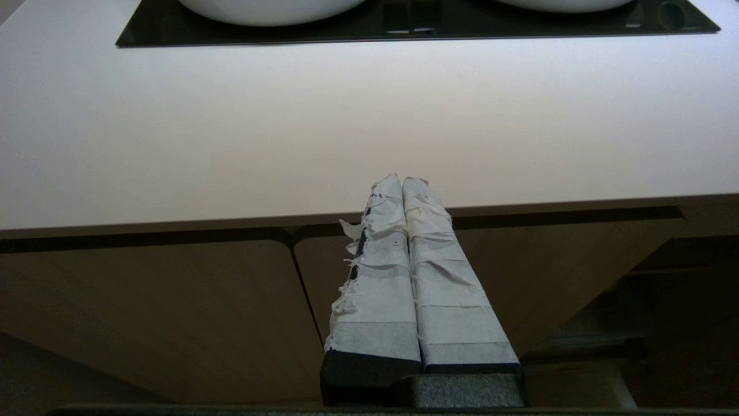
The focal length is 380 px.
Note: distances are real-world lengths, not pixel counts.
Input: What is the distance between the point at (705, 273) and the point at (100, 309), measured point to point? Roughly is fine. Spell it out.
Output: One hundred seven centimetres.
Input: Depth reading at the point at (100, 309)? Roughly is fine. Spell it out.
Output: Forty-six centimetres.
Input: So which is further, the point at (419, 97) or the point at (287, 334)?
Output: The point at (287, 334).
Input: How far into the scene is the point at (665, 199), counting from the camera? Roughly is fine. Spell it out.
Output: Thirty-four centimetres.
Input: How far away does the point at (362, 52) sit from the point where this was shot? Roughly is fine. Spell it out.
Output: Forty-six centimetres.
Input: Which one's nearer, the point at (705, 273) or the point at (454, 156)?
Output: The point at (454, 156).
